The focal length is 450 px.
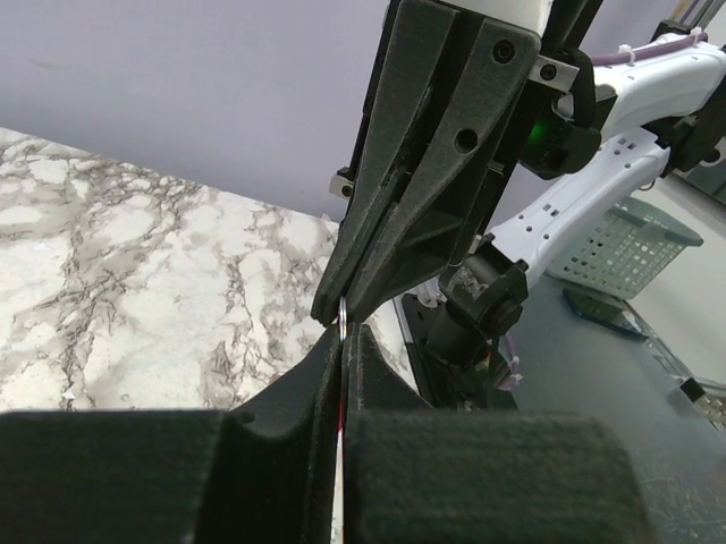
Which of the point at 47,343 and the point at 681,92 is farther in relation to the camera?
the point at 681,92

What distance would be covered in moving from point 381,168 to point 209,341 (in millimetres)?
313

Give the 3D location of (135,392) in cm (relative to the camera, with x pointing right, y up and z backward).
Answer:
(-18.2, -9.0, -34.6)

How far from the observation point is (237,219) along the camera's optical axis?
60.0 centimetres

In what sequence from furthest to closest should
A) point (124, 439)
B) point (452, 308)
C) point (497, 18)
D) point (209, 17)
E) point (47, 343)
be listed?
point (209, 17)
point (452, 308)
point (47, 343)
point (497, 18)
point (124, 439)

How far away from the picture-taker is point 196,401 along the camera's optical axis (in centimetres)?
36.2

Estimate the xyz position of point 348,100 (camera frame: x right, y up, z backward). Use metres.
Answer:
(-0.026, 0.254, -0.634)

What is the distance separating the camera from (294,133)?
0.649 metres

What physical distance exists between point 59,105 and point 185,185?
18.7cm

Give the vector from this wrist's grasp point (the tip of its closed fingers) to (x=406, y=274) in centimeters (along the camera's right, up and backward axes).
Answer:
(2.4, 2.0, -3.8)

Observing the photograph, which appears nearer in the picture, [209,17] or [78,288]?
[78,288]

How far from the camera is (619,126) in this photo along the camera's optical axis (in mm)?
356

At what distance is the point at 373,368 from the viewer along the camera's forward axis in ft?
0.327

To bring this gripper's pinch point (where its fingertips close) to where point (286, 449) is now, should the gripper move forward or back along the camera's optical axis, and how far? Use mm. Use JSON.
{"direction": "back", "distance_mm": 106}

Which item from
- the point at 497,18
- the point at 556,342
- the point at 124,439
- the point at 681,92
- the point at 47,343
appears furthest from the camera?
the point at 556,342

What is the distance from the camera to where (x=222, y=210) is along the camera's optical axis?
602 mm

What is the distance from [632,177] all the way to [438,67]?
14.43 inches

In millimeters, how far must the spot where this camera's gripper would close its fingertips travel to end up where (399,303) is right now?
446

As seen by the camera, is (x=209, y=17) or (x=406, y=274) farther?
(x=209, y=17)

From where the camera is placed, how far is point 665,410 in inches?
25.39

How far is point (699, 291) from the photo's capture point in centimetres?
176.8

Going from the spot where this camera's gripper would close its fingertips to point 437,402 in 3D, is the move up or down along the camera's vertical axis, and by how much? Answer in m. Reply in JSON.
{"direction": "down", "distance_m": 0.113}

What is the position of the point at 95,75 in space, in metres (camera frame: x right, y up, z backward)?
(-0.351, 0.262, -0.568)

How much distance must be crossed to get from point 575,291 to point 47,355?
81.7 cm

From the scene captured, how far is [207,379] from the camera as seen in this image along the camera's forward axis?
0.383 meters

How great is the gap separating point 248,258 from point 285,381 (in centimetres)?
46.6

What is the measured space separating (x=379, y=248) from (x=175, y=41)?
55.8 centimetres
